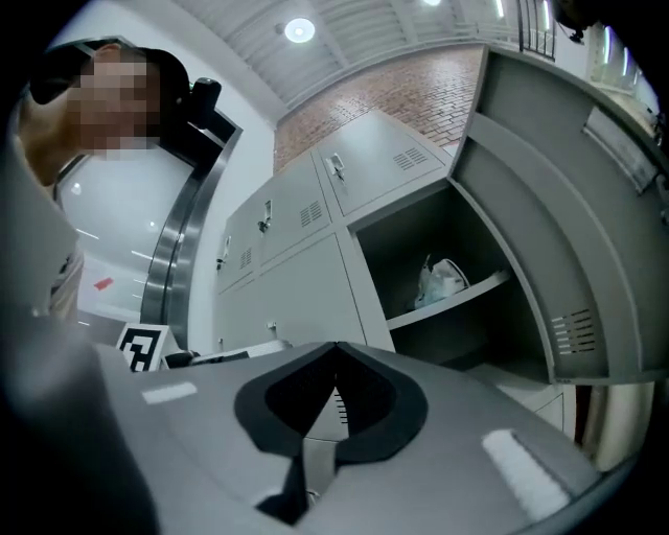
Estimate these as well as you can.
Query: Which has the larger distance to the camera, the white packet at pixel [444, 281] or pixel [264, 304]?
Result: pixel [264, 304]
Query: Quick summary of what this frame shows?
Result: A wrist or gripper camera faces a bank of grey metal lockers, one open with a white plastic bag on its shelf, while a person with a blurred face stands at the left.
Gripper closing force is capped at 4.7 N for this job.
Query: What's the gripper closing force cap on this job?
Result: The closing force cap is 4.7 N.
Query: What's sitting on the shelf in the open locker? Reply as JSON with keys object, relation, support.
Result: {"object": "white plastic bag", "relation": "on", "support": "locker shelf"}
